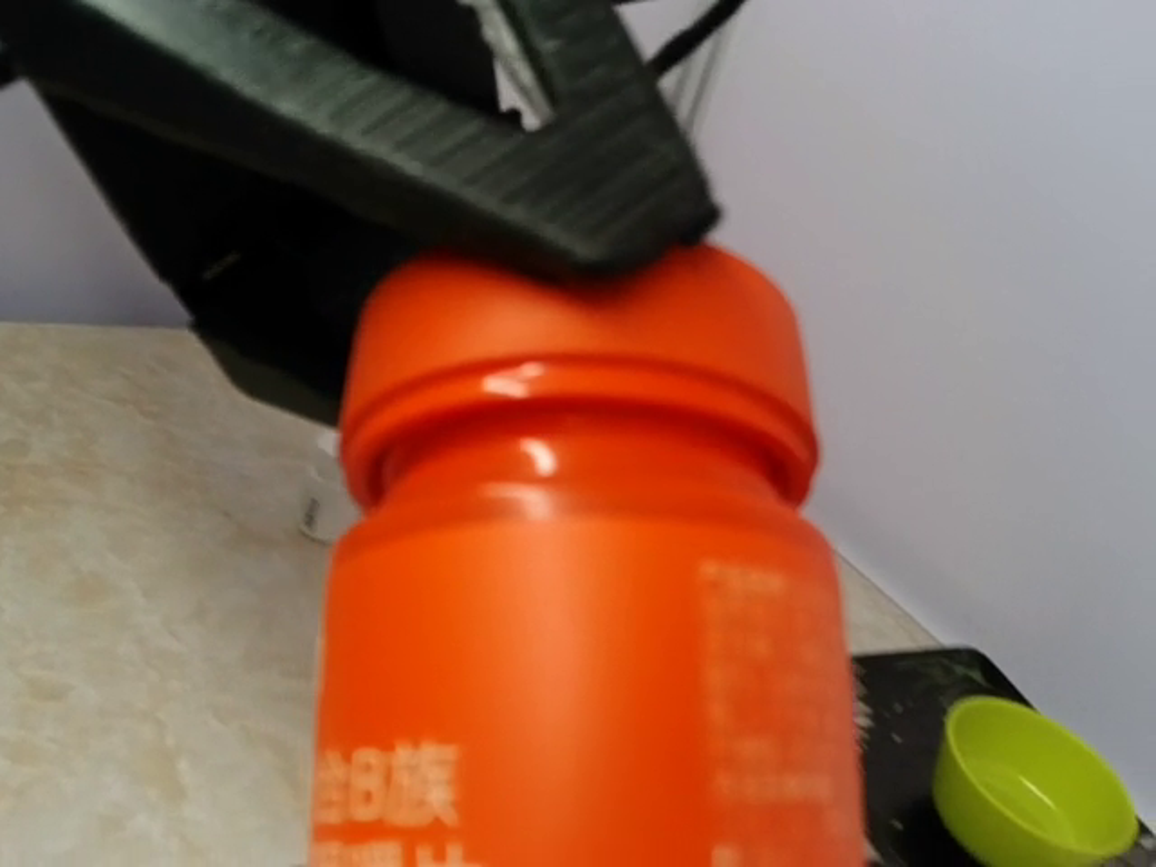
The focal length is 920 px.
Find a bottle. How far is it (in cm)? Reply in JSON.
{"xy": [587, 669], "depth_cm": 6.4}
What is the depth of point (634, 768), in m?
0.062
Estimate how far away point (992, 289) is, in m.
0.639
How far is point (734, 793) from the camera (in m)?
0.063
